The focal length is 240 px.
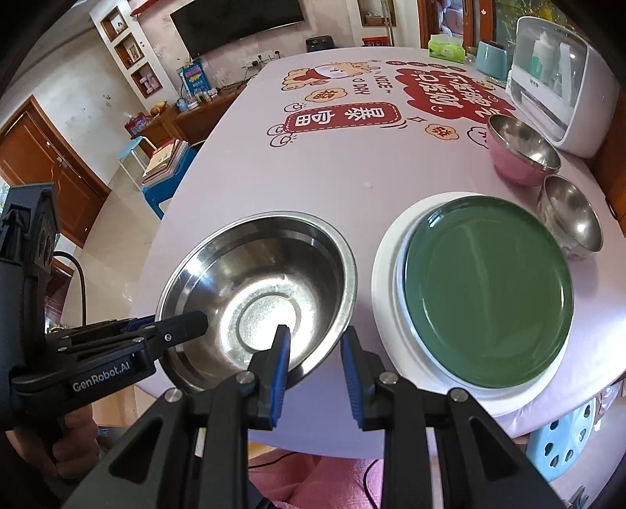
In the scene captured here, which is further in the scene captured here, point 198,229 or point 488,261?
point 198,229

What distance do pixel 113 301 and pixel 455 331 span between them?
2.025 meters

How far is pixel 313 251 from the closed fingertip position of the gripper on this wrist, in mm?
69

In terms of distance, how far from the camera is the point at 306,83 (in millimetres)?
480

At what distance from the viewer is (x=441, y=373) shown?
5.74 inches

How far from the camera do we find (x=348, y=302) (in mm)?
126

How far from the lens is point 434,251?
18.6 centimetres

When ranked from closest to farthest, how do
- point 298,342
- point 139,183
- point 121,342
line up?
point 121,342 → point 298,342 → point 139,183

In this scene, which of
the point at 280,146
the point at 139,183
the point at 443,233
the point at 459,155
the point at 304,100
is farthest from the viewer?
the point at 139,183

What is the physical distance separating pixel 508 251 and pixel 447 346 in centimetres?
10.9

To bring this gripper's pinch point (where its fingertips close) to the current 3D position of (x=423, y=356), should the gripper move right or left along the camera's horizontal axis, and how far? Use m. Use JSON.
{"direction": "right", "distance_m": 0.078}

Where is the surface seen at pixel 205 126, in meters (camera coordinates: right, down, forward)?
(-1.050, -1.378, 1.827)

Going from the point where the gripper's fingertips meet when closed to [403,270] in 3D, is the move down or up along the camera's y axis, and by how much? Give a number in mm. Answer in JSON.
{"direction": "up", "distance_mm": 36}

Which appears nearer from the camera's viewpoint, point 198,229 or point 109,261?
point 198,229

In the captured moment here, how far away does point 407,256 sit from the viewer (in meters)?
0.187

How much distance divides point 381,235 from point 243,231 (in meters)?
0.137

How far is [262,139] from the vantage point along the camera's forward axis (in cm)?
37.5

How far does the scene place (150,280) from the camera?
11.26 inches

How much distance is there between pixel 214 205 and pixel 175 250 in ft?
0.284

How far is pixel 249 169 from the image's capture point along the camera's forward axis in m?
0.338

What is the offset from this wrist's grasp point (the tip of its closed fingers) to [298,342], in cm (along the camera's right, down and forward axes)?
(-1.3, 1.6, 3.9)

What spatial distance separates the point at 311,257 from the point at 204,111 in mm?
2312

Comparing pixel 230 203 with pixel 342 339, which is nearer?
pixel 342 339

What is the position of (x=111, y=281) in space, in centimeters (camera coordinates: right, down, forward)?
(-165.5, 9.7, 143.4)

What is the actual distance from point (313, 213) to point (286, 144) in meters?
0.165

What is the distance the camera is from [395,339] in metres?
0.170

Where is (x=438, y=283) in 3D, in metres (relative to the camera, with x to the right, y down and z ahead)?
(0.099, 0.011, 0.175)
